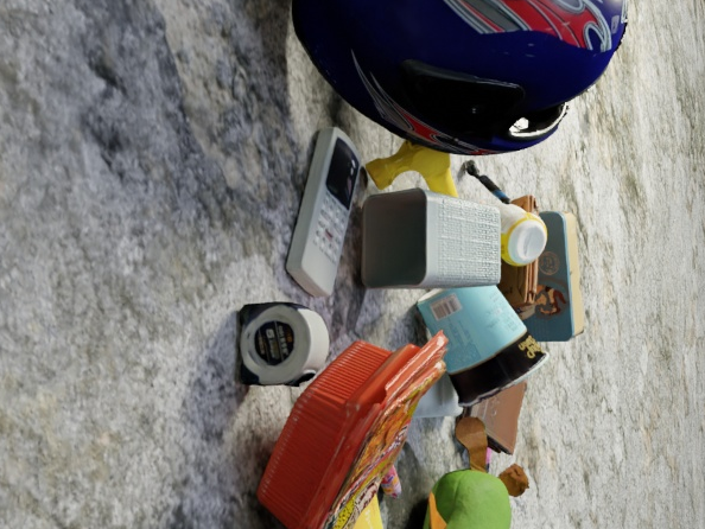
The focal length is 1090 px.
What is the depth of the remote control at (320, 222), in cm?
95.5
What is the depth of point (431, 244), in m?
0.995
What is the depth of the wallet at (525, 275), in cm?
131.7
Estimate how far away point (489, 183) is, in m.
1.201
